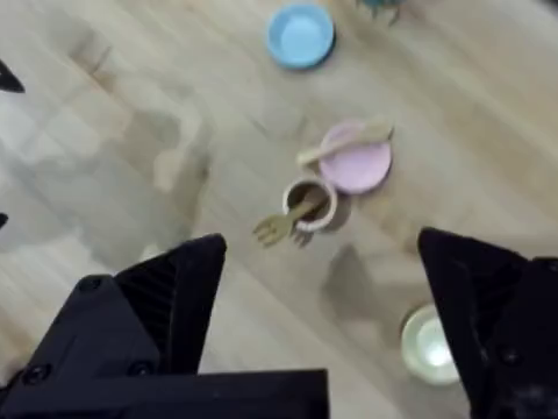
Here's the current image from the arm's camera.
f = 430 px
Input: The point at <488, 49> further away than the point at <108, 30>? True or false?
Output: False
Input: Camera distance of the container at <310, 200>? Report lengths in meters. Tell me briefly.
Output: In this image, the depth of the container at <310, 200> is roughly 0.457 m.
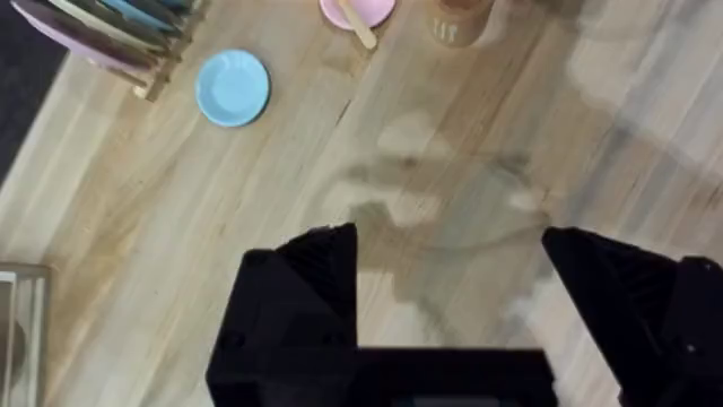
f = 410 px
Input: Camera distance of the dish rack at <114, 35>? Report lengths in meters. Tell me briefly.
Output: In this image, the depth of the dish rack at <114, 35> is roughly 0.357 m.
